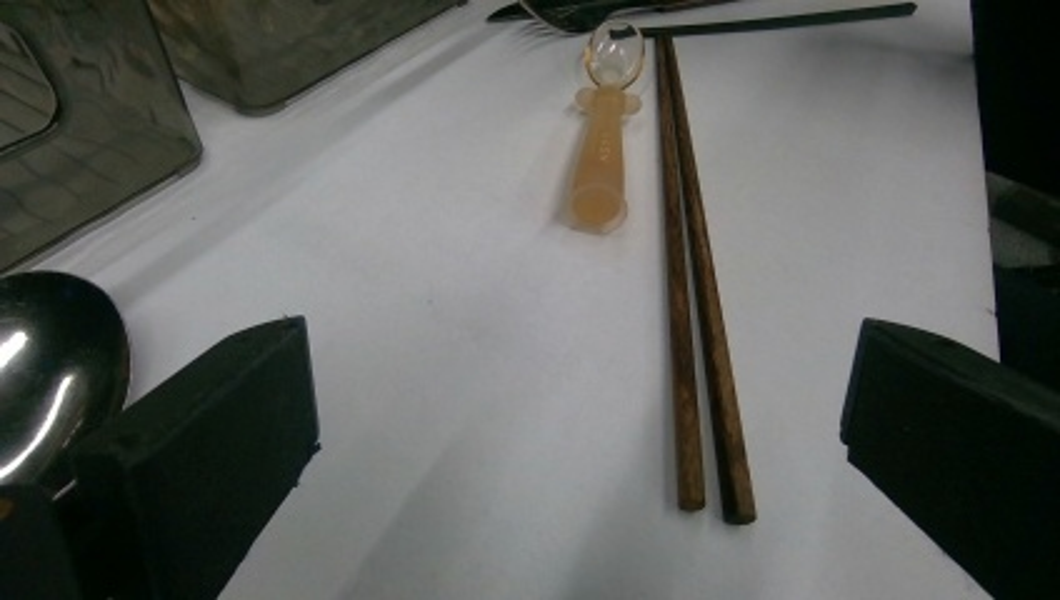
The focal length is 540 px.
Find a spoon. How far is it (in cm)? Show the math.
Position in the image: (51, 363)
Edge pixels: (65, 273), (65, 446)
Size in pixels = 446 - 273 = 173 px
True size ~ 3.9 cm
Distance from the camera = focal length * true size / size in pixels = 540 * 3.9 / 173 = 12.2 cm
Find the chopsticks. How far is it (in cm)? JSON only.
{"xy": [708, 311], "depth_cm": 16.6}
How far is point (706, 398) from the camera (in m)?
0.150
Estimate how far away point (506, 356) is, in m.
0.152
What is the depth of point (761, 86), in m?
0.274
